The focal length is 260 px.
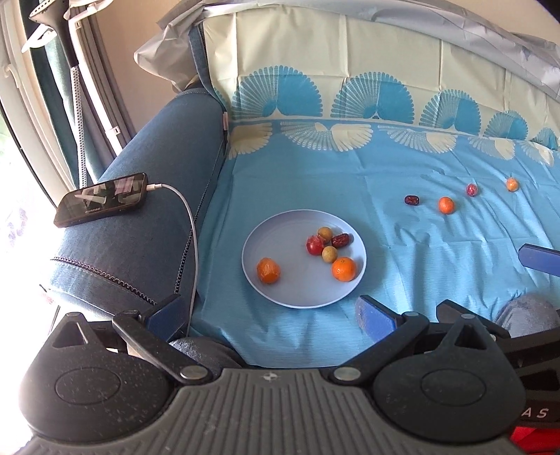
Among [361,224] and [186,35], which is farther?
[186,35]

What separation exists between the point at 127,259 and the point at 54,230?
15.7 centimetres

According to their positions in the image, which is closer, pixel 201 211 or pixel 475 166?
pixel 201 211

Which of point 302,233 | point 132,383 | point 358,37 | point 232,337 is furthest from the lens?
point 358,37

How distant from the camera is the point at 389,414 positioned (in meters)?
0.042

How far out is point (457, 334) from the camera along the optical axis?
6.9 centimetres

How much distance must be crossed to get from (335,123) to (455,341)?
0.767 metres

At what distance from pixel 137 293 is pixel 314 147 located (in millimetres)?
571

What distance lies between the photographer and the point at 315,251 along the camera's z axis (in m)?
0.425

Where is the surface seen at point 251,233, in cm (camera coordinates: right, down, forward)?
(-3.6, -0.1, 44.8)

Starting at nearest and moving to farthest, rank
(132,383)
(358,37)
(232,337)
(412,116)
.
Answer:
(132,383)
(232,337)
(358,37)
(412,116)

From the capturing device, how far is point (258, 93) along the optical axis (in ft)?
2.211

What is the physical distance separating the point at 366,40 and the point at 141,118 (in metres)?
0.924

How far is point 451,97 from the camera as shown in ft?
2.042

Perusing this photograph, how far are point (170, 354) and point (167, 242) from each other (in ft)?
1.030

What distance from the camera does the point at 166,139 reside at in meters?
0.472

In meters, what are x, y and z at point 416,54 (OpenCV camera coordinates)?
(0.439, -0.547, 0.563)

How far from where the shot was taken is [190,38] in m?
0.573

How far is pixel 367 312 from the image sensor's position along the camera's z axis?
0.122 meters

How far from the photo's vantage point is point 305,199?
0.539 metres

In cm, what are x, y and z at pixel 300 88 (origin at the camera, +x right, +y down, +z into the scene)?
(7.9, -42.2, 66.7)

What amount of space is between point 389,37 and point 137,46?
2.931ft

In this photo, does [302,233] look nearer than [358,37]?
Yes
